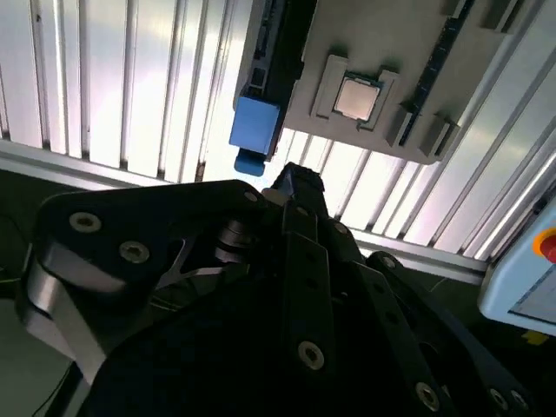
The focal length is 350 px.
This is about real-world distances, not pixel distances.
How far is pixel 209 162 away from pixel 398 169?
0.647ft

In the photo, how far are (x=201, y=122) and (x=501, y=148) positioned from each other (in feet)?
0.985

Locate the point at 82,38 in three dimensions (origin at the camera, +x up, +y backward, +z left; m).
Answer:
(0.149, -0.303, 0.172)

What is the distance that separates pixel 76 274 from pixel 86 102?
1.068 ft

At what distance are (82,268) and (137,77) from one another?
0.980ft

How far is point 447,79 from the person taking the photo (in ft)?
0.985

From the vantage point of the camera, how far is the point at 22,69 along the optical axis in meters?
0.318

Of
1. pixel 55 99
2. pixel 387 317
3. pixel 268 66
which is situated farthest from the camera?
pixel 55 99

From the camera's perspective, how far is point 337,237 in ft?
0.392

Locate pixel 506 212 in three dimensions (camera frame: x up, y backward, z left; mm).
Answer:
(-6, -382, -257)

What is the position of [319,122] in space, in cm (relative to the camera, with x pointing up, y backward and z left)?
(7.9, -32.4, -4.0)

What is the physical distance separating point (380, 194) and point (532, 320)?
26.3 centimetres

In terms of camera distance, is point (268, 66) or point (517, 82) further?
point (517, 82)

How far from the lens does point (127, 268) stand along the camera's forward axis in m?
0.068

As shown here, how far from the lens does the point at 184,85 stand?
0.321 metres

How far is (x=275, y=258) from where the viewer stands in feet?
0.316

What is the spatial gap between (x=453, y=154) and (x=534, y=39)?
0.372 ft

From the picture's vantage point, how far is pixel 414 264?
1.383 feet

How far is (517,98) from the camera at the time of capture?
0.317m

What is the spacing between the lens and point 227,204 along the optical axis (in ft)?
0.338

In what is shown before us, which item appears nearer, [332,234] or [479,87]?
[332,234]

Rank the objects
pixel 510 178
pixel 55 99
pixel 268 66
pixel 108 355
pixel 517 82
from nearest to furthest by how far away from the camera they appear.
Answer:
pixel 108 355, pixel 268 66, pixel 517 82, pixel 55 99, pixel 510 178
